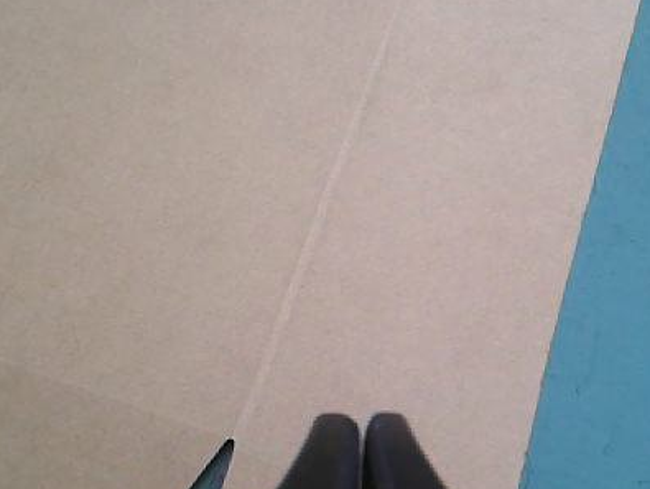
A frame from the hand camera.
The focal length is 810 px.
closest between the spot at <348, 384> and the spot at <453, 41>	the spot at <348, 384>
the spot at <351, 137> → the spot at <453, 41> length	0.064 m
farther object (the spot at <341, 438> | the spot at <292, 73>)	the spot at <292, 73>
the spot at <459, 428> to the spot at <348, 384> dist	0.043 m
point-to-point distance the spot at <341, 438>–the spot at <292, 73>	0.247 m
